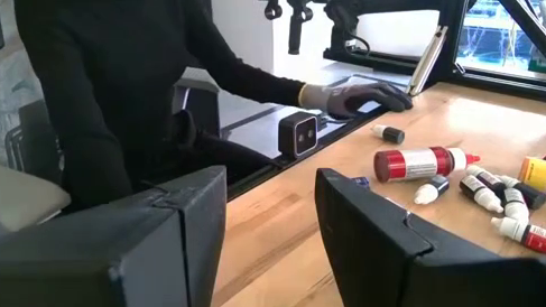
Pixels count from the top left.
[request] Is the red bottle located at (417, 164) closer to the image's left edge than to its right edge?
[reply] No
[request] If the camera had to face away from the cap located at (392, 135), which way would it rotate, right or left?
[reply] Left
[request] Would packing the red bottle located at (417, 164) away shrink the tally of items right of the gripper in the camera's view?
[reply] Yes
